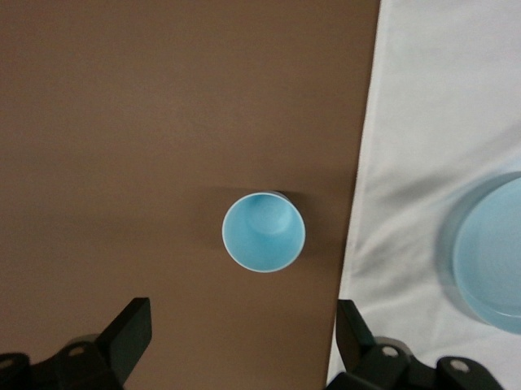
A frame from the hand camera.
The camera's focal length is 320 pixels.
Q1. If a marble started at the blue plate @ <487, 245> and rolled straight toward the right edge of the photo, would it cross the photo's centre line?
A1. no

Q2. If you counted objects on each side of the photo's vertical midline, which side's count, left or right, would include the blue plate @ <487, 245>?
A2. right

